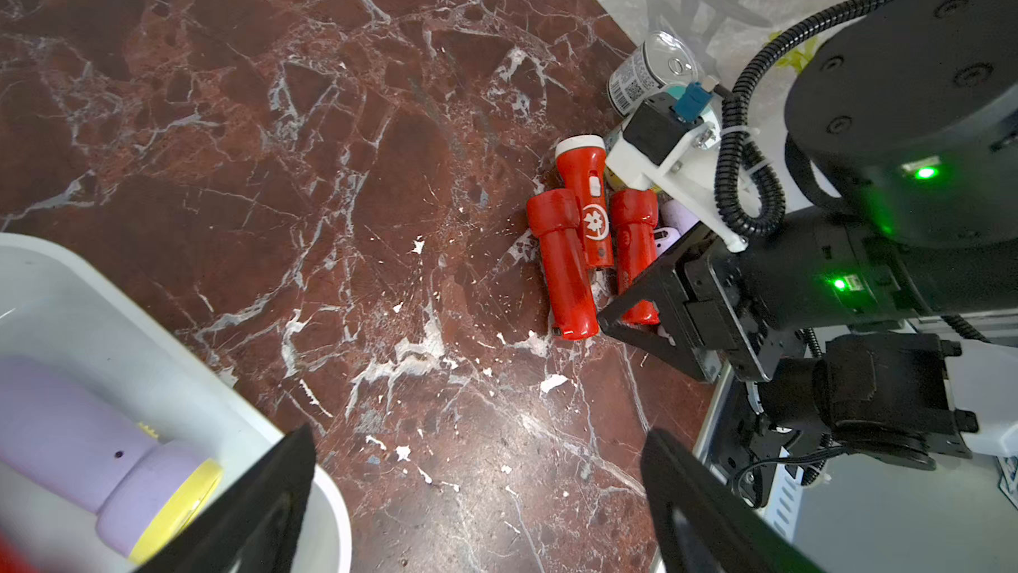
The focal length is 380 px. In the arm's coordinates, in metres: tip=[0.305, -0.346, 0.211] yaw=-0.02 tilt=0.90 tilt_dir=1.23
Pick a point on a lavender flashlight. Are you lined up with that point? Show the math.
Lavender flashlight: at (69, 436)
Going straight down, the gripper lands at: (375, 409)
Error right in the image ≈ -0.149 m
Error up in the image ≈ -0.006 m
Image right, in the arm's axes = (cos(yaw), sin(yaw)) = (cos(-0.02), sin(-0.02)) = (1.000, -0.020)
Image up, in the arm's axes = (-sin(yaw), cos(yaw)) = (0.020, 1.000)
Move = error right * image right + error up * image up = -0.149 * (1.000, -0.020) + (-0.006) * (0.020, 1.000) = (-0.149, -0.003) m
Target = tip + move = (0.305, -0.346) + (-0.149, -0.003) = (0.156, -0.349) m
Distance to move = sqrt((-0.149)^2 + (-0.003)^2) = 0.149 m
Lined up (within 0.02 m)? 0.149 >= 0.02, so no
